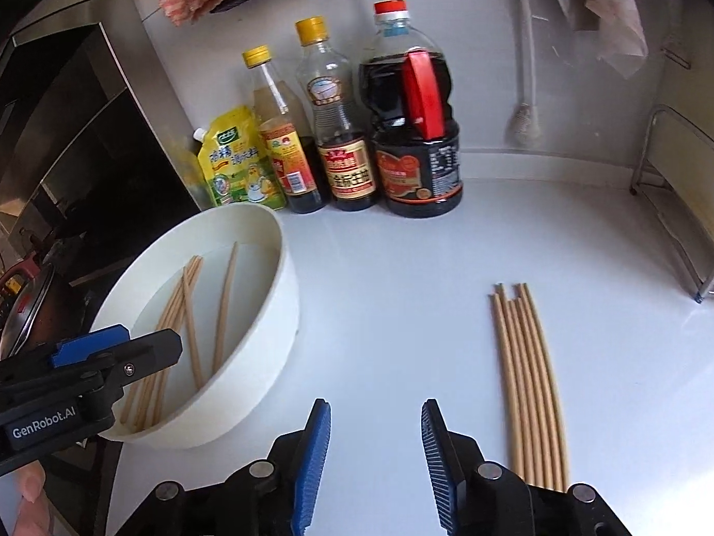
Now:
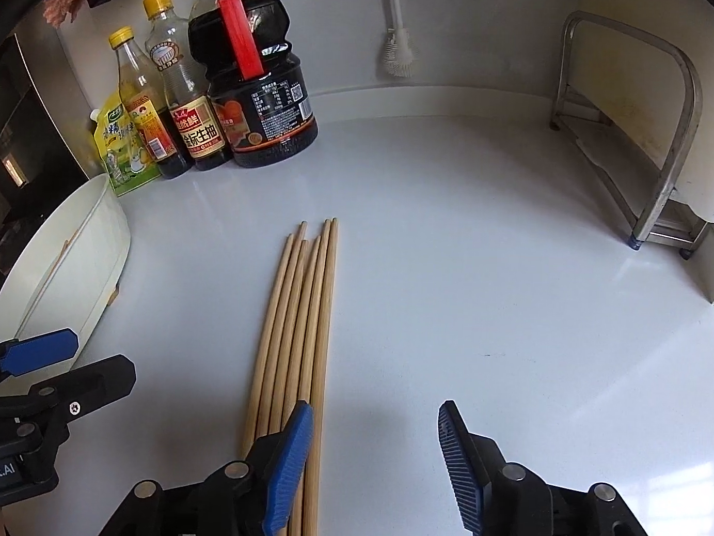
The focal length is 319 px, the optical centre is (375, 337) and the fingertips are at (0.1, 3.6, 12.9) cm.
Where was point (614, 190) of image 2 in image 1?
[686, 259]
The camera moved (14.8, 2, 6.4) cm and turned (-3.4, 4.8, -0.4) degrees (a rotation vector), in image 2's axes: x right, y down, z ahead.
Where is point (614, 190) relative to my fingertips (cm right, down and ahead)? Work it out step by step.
In image 1: (686, 259)
Lens distortion: too large to triangulate
Depth by eye ≈ 19.3 cm
Right of the camera ≈ 20.5 cm
Down from the camera ≈ -12.5 cm
From the fingertips = (right, down, depth) − fingertips = (20.5, -12.5, 19.3) − (0.1, 3.6, 12.9) = (20.4, -16.1, 6.4) cm
If I closed now, would that point be between the fingertips? no
